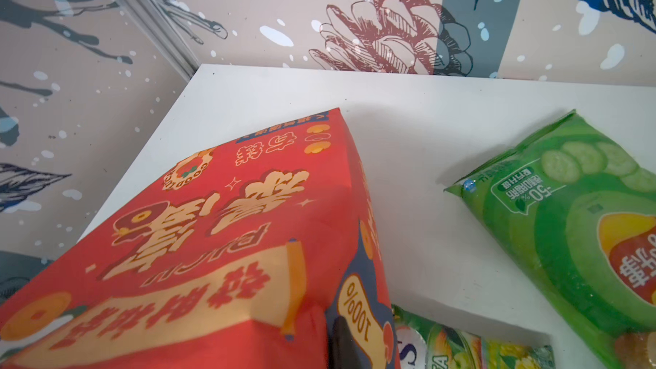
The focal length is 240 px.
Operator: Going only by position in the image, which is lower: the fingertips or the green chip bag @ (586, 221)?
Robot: the fingertips
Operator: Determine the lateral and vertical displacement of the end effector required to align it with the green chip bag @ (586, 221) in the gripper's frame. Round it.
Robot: right: 22 centimetres, down: 3 centimetres
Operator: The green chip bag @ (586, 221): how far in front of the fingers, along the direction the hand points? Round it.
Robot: 11 centimetres
